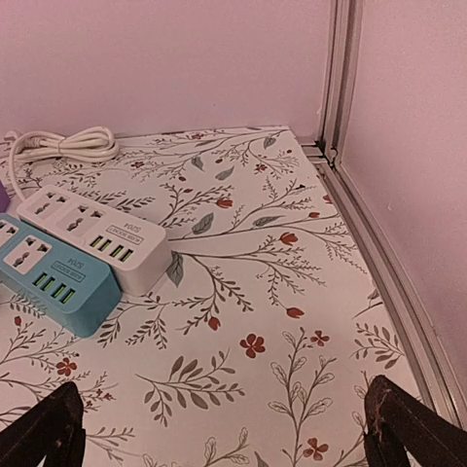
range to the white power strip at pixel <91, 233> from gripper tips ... 19.2 centimetres
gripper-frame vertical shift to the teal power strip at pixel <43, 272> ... 3.2 centimetres down
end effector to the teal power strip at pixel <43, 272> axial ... 12.4 centimetres
